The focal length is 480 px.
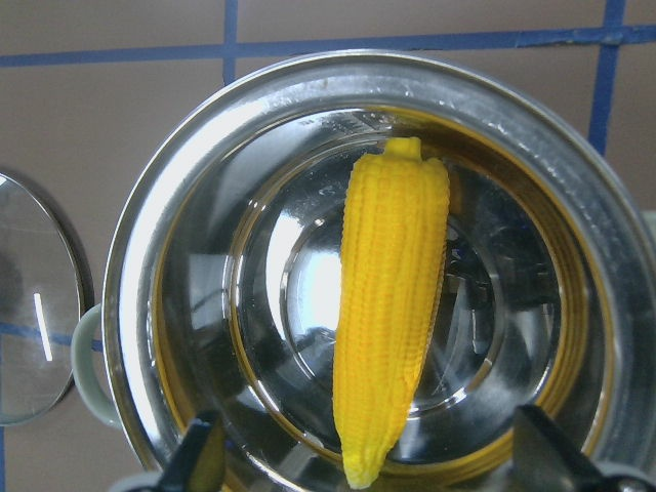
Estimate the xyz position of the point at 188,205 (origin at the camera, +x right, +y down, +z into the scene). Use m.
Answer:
(-0.067, -0.020, 0.226)

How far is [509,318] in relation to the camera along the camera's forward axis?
0.252 meters

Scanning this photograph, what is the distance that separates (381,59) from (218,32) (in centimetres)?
20.8

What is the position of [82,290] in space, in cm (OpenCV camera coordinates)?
(-20.8, 3.6, 40.0)

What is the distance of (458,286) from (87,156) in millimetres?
311

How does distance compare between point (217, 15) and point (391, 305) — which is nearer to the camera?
point (391, 305)

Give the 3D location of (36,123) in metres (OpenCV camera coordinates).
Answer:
(-0.248, -0.105, 0.401)

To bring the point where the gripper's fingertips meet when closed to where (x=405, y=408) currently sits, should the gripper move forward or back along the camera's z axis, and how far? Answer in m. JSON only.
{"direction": "forward", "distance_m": 0.080}

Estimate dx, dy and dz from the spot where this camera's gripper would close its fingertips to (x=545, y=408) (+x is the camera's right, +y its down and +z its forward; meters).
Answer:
(0.087, 0.016, 0.056)

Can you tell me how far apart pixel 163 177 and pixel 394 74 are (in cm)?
10.9

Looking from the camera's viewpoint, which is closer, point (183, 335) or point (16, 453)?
point (183, 335)

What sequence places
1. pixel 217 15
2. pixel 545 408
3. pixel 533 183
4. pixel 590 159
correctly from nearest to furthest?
pixel 590 159 → pixel 533 183 → pixel 545 408 → pixel 217 15

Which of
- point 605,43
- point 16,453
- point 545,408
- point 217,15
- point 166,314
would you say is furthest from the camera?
point 16,453

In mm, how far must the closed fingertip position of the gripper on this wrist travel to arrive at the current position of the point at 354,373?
74

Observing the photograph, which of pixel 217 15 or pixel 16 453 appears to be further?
pixel 16 453

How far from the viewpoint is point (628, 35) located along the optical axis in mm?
263

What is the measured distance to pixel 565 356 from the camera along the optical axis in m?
0.213

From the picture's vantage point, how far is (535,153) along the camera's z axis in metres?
0.166

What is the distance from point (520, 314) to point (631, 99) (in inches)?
5.44

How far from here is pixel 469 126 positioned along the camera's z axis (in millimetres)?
173

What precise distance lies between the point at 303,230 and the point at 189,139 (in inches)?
4.02

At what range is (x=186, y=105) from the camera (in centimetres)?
35.4

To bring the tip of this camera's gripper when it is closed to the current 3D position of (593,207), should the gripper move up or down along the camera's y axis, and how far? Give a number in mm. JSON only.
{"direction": "up", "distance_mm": 71}

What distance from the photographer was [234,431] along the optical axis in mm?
260

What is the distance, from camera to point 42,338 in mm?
419

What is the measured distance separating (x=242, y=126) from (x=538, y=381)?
0.597ft

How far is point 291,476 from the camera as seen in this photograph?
257 millimetres
